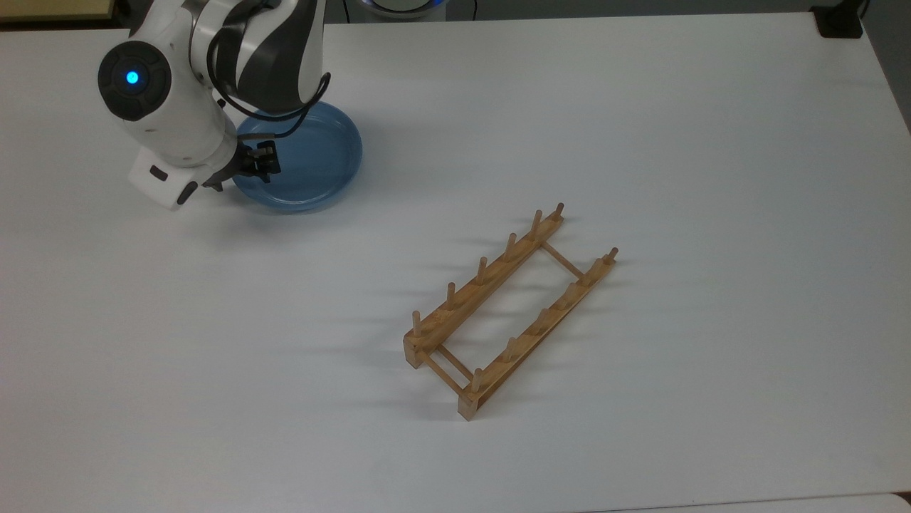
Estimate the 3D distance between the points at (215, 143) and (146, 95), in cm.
12.0
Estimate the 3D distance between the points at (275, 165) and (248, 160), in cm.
4.6
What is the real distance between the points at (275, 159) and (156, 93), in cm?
26.0
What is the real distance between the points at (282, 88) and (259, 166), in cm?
27.2
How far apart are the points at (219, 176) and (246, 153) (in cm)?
5.0
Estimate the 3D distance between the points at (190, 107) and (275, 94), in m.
0.081
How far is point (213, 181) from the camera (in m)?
0.788
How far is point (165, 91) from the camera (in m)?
0.577
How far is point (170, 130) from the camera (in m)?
0.608
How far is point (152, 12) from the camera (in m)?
0.615
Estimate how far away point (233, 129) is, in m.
0.734
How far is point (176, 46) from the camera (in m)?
0.598
